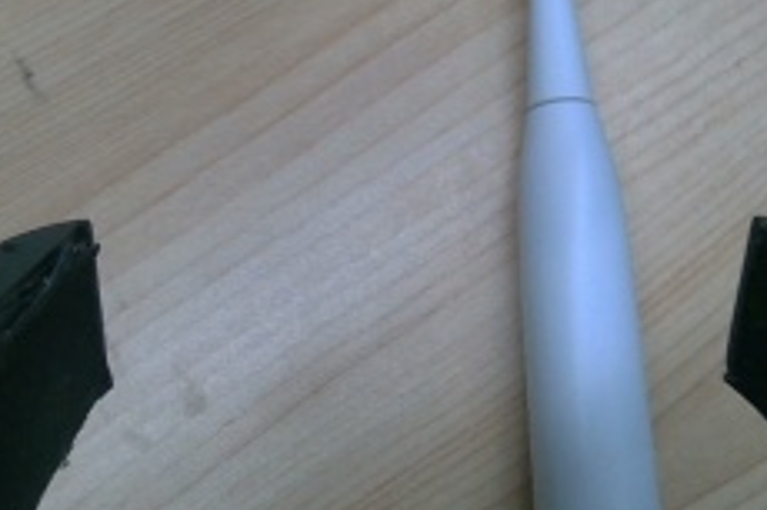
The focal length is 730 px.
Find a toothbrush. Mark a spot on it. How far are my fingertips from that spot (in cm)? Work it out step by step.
Where the fingertips would meet: at (398, 258), depth ~ 11.4 cm
Toothbrush: at (588, 418), depth ~ 15.0 cm
Forward = object depth - fingertip depth = 15.0 - 11.4 = 3.6 cm
Right of the fingertips ~ 4.3 cm
Down from the fingertips ~ 3.6 cm
Distance = sqrt(forward**2 + right**2 + down**2) = sqrt(3.6**2 + 4.3**2 + 3.6**2) = 6.7 cm
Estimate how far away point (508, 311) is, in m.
0.175
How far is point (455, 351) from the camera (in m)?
0.174
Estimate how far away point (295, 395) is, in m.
0.174
